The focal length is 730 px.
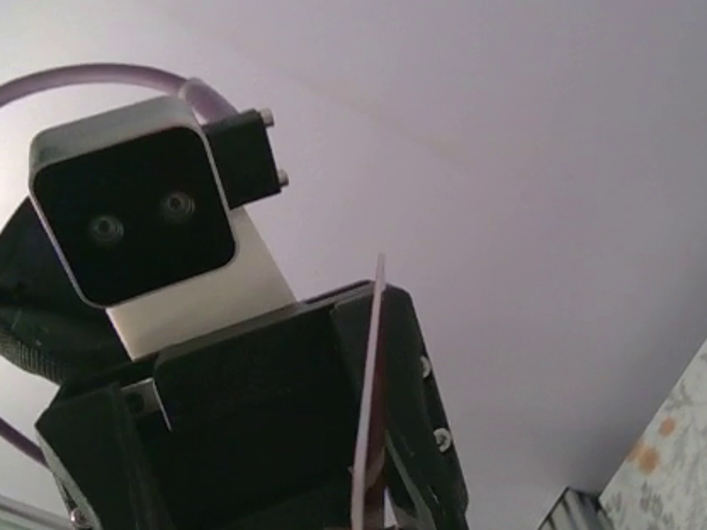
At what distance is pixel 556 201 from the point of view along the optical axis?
715 mm

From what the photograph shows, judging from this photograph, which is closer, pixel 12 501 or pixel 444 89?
pixel 444 89

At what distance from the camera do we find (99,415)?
0.559 ft

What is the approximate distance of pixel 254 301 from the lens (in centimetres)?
21.1

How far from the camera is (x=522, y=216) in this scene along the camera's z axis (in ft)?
2.361

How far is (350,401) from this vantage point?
201 millimetres

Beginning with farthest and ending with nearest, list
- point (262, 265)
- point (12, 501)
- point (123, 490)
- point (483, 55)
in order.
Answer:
point (12, 501), point (483, 55), point (262, 265), point (123, 490)

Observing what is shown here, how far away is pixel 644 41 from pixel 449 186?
21.9cm

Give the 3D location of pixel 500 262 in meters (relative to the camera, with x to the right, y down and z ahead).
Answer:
(0.149, -0.002, 0.736)

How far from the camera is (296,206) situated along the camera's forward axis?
2.342 feet

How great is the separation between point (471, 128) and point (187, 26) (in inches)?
10.73

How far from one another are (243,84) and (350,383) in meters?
0.527

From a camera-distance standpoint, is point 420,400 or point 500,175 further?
point 500,175

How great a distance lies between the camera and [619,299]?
2.459 ft

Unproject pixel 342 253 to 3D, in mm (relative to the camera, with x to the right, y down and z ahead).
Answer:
(-11, -10, 731)

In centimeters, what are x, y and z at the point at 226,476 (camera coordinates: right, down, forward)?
(-3.4, 5.8, 19.7)

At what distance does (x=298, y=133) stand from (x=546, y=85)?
0.234 meters

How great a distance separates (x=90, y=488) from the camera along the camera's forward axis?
151mm

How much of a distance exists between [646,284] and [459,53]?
11.98 inches

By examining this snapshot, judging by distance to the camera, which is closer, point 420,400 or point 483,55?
point 420,400

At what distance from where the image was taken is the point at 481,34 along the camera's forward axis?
0.664 meters

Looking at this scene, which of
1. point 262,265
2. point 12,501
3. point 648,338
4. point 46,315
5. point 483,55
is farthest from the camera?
point 12,501

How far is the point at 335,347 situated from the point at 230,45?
20.73 inches
